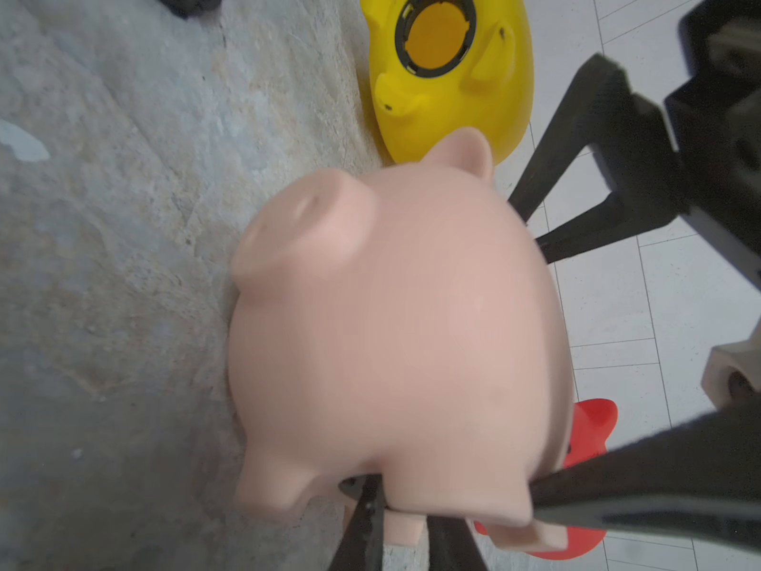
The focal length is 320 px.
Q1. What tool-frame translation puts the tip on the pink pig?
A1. 0.1 cm left / 4.8 cm up / 0.8 cm back

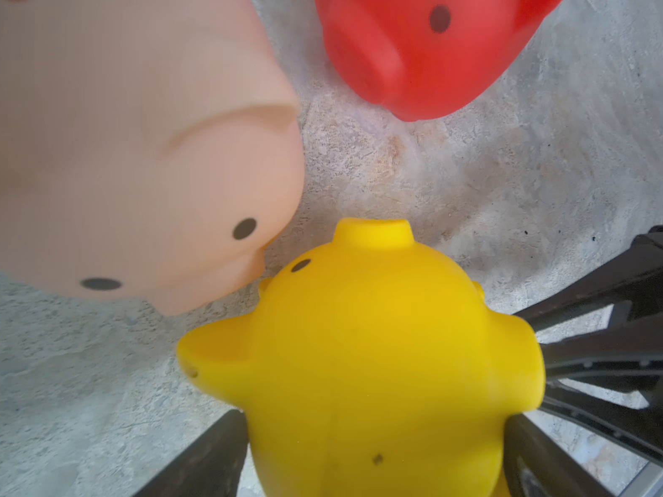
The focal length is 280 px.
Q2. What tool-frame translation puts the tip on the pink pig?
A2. 5.0 cm left / 8.0 cm up / 0.2 cm forward

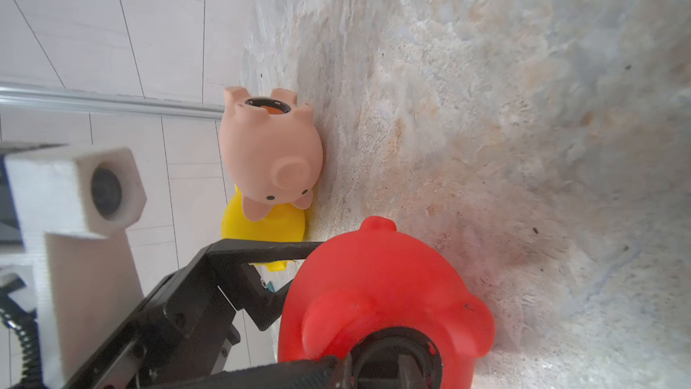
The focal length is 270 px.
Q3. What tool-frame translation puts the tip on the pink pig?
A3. 10.0 cm left / 3.2 cm up / 19.3 cm forward

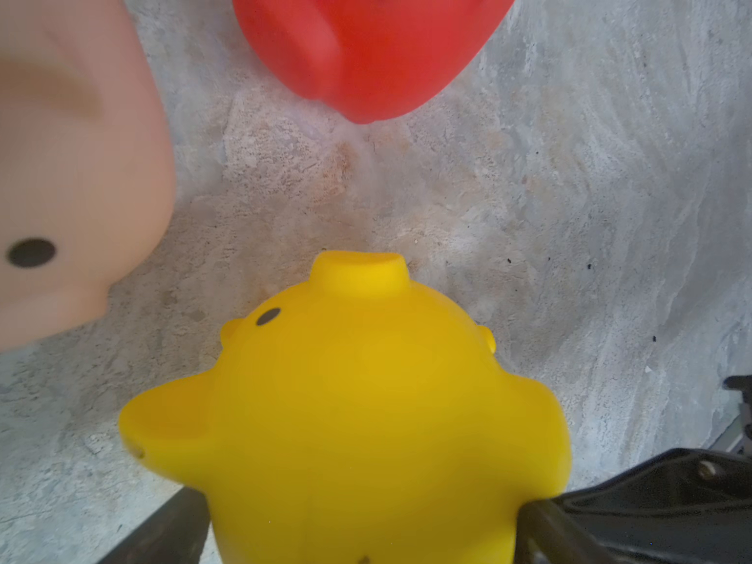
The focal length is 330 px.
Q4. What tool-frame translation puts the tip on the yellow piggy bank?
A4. 0.0 cm right / 3.2 cm up / 1.0 cm back

